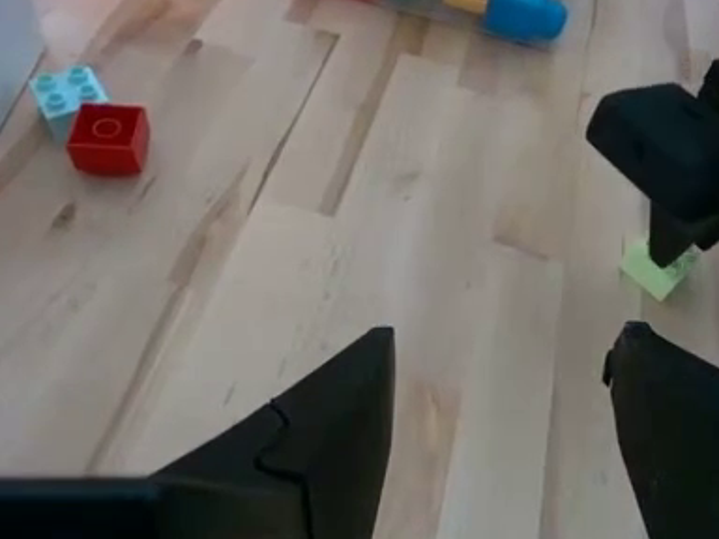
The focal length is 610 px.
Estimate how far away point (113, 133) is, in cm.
31.3
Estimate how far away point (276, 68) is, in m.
0.395
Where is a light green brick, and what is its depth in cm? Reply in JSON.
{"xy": [656, 277], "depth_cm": 34.0}
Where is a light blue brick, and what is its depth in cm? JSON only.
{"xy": [64, 88], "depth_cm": 32.6}
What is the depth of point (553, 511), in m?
0.267
